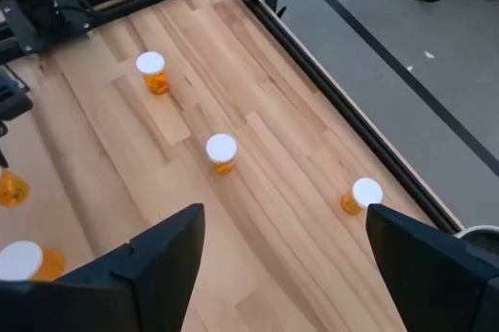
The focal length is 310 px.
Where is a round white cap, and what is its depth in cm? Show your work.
Position in the image: (151, 60)
Opposite edges: (136, 63), (164, 63)
Span in the image = 164 − 136 = 28 px
Physical span ≈ 4.5 cm
Distance = focal length × physical span / span in the image = 310 × 4.5 / 28 = 49.8 cm
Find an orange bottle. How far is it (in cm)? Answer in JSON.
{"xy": [28, 261], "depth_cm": 34.3}
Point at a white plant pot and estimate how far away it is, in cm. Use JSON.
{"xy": [484, 228], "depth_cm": 37.3}
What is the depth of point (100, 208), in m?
0.477
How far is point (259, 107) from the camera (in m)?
0.571
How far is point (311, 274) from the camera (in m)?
0.467
